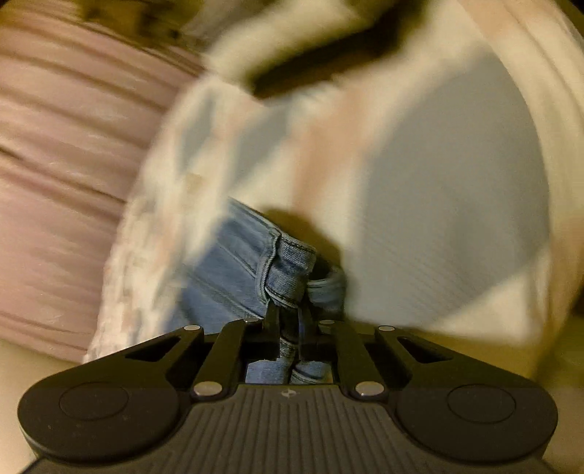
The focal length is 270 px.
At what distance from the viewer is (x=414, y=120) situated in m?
0.140

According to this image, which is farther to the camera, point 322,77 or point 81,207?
point 81,207

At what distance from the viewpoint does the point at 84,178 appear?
141.0 cm

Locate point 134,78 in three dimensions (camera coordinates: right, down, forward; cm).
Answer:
(-107.8, -117.1, 136.4)

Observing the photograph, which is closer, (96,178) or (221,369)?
(221,369)

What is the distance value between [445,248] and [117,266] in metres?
1.268

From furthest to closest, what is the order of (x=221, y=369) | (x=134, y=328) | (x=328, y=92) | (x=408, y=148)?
(x=134, y=328), (x=328, y=92), (x=408, y=148), (x=221, y=369)

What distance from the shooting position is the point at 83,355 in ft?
5.578

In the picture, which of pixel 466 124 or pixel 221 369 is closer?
pixel 221 369

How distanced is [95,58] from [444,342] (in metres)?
2.191

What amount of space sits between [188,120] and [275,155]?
0.374 meters

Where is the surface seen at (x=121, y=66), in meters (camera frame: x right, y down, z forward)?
(-1.160, -1.243, 1.273)

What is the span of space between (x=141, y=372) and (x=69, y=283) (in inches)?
87.34

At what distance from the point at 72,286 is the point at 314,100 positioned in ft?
7.101

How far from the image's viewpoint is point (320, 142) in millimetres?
248

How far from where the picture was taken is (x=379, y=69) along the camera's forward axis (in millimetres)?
198

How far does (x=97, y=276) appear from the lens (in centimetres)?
166.6

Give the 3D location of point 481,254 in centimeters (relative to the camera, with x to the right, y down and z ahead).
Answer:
(8.5, 0.3, 10.0)

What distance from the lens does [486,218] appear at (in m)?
0.101

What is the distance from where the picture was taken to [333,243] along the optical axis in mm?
179

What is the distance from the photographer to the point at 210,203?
388mm

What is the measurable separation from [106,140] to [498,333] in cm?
202.9

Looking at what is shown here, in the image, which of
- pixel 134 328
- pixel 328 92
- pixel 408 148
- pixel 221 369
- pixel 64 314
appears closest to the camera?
pixel 221 369
